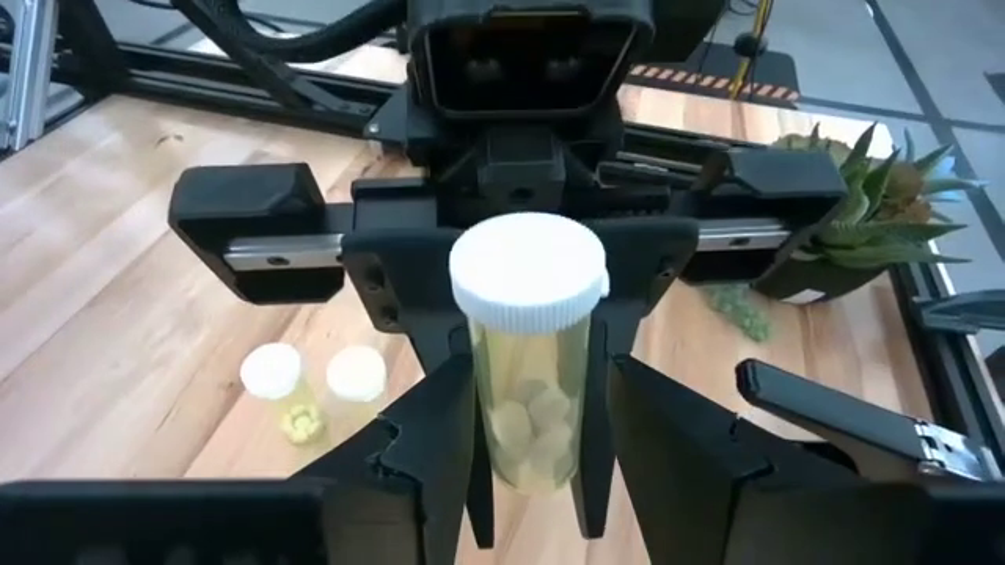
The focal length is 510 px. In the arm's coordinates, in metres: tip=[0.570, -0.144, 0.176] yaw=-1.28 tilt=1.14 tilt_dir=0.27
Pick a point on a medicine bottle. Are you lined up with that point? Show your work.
Medicine bottle: pixel (528, 261)
Going straight down, the gripper lands at: (548, 372)
Error right in the image ≈ -0.006 m
Error up in the image ≈ 0.000 m
Image right, in the arm's axes = (cos(yaw), sin(yaw)) = (cos(-1.28), sin(-1.28)) = (0.287, -0.958)
Image up, in the arm's axes = (-sin(yaw), cos(yaw)) = (0.958, 0.287)
Move = error right × image right + error up × image up = -0.006 × (0.287, -0.958) + 0.000 × (0.958, 0.287) = (-0.002, 0.006) m
Target = tip + move = (0.570, -0.144) + (-0.002, 0.006) = (0.568, -0.138) m
Length of the move = √((-0.002)² + 0.006²) = 0.006 m
Lined up (within 0.02 m)? 0.006 < 0.02, so yes
